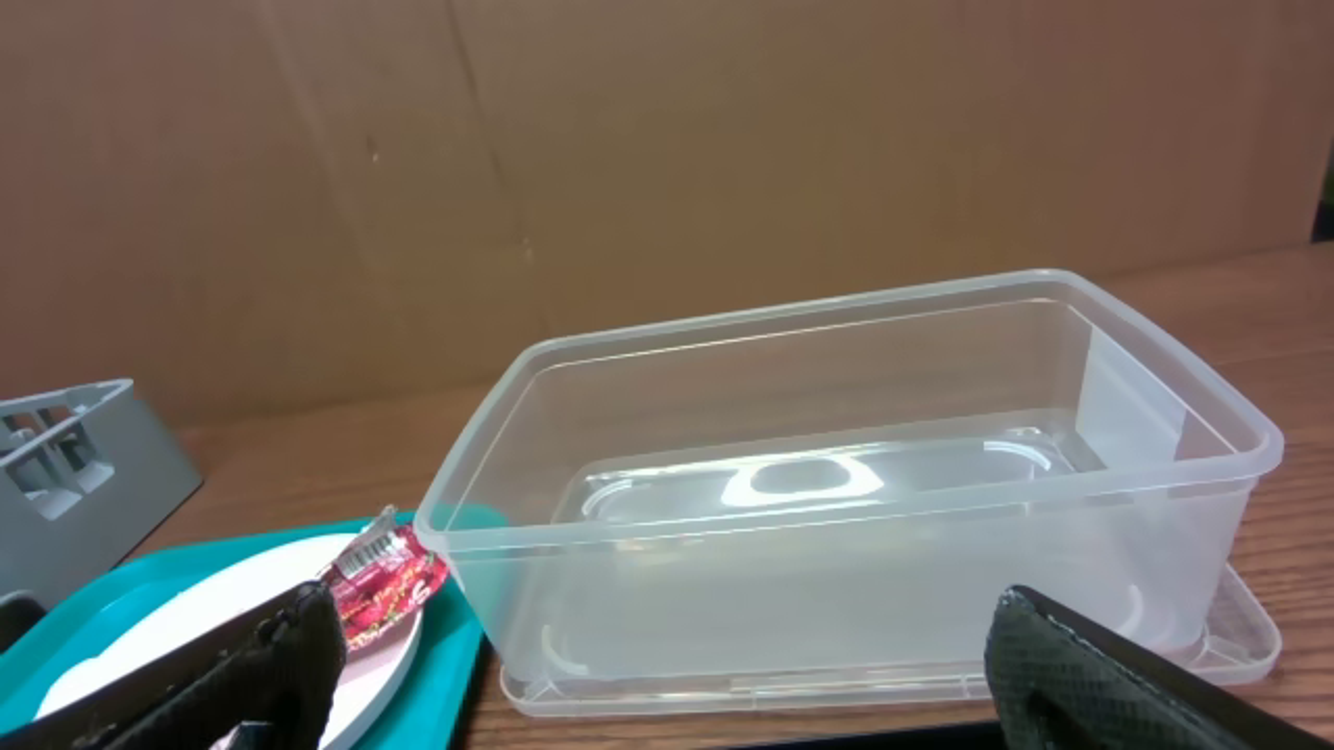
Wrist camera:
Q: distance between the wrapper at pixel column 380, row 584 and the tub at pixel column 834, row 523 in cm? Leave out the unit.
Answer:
24.5
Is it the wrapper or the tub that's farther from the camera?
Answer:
wrapper
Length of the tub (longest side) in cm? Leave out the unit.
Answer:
30.3
